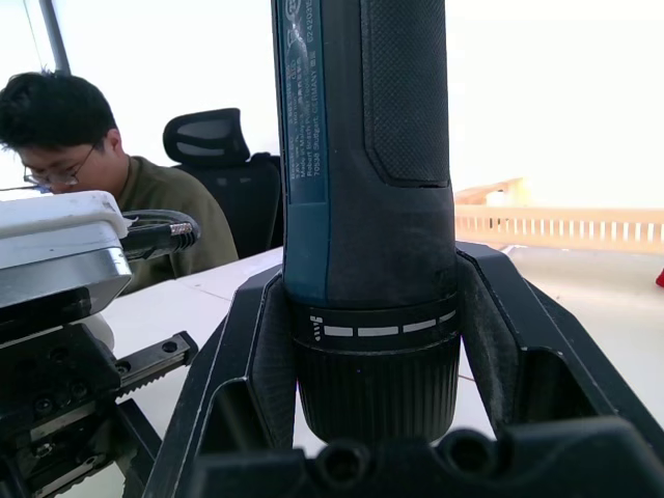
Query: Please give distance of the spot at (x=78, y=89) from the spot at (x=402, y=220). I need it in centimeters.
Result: 99.8 cm.
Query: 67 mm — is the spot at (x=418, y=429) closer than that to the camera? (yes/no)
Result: No.
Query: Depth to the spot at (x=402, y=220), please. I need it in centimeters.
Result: 7.5 cm.
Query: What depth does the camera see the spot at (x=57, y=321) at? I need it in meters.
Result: 0.116 m.
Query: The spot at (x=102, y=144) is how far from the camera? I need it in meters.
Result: 0.893 m.
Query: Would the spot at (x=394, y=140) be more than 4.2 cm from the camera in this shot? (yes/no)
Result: Yes.
